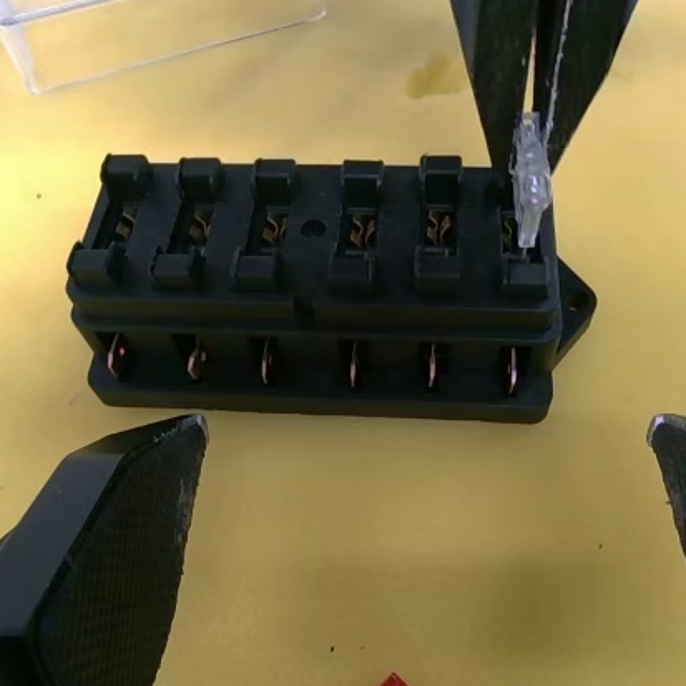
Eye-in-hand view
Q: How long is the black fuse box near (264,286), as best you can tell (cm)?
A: 11.1
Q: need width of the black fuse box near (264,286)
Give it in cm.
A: 5.3
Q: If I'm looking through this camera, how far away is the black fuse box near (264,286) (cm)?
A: 12.5
